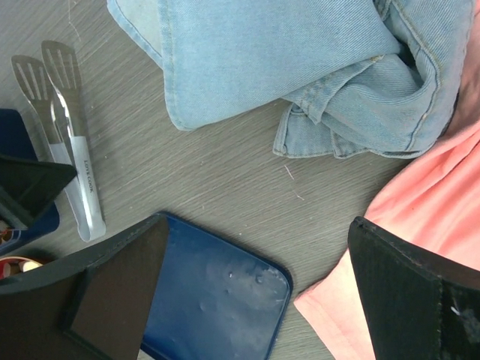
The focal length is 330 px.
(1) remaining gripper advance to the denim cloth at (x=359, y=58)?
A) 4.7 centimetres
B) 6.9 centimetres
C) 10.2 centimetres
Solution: C)
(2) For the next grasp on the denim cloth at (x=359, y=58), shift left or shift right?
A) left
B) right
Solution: B)
